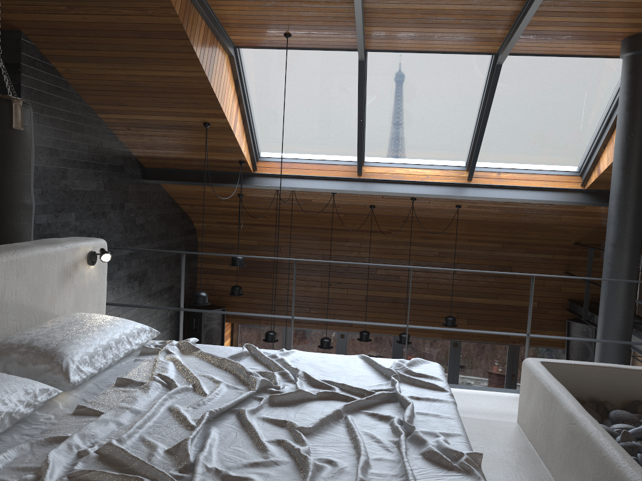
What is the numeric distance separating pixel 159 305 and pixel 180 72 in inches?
152

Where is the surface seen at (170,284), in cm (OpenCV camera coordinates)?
(-219, 66, 812)

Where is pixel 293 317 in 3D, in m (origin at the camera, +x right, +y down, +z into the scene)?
(-0.23, 0.63, 4.52)

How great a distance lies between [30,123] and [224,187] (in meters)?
3.85

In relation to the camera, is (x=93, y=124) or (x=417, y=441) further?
(x=93, y=124)

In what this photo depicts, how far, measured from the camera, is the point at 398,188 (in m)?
6.69

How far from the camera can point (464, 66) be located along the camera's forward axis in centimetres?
559

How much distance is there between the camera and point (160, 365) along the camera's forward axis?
2440mm

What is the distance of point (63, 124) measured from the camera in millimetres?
5141

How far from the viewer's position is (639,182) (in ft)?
15.7

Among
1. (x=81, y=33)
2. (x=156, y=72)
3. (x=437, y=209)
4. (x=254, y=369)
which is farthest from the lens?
(x=437, y=209)

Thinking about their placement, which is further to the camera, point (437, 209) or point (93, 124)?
point (437, 209)

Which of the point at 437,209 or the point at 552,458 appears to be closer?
the point at 552,458

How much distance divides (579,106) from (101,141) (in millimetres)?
5046

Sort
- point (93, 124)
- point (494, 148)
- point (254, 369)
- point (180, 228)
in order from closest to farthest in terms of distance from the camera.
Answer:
point (254, 369) → point (93, 124) → point (494, 148) → point (180, 228)

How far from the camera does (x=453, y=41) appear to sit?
5104 mm

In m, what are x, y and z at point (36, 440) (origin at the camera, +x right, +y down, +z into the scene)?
(-0.86, 0.61, 1.69)

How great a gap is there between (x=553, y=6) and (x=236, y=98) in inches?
124

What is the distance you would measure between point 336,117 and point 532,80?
2100 mm

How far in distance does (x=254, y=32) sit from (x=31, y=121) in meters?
2.32

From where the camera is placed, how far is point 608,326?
495cm

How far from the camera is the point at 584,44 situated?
16.4ft

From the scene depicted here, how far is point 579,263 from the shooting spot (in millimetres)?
8621
